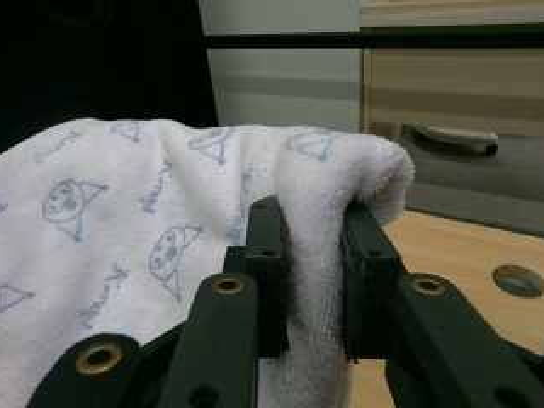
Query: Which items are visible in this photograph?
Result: Patterned towel, gripper jaws, wooden surface, dark handle
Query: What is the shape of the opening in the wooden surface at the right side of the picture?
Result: The opening is round.
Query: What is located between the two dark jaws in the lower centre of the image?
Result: A fold of a towel
Query: How far is the surface at (x=58, y=87) from where the picture was taken in metres? A rough figure will do.
Result: 1.01
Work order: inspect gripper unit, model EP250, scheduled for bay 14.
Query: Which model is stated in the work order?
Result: EP250
Query: What's the camera's distance to the surface at (x=337, y=235) in metres? A rough figure will do.
Result: 0.09
Query: camera to the towel at (x=313, y=255) distance pls
In metres, please. A rough figure will do.
Result: 0.09
